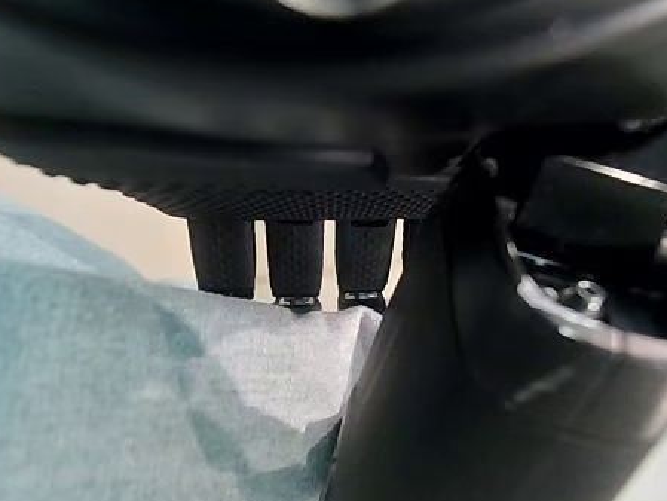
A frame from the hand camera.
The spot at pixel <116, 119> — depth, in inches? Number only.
2.6
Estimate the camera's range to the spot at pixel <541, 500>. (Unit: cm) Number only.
6.5
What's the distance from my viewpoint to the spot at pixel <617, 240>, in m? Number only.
0.064
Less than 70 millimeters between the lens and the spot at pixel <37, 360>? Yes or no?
no
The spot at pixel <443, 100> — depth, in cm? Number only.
6.3
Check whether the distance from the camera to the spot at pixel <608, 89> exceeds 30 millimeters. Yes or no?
yes
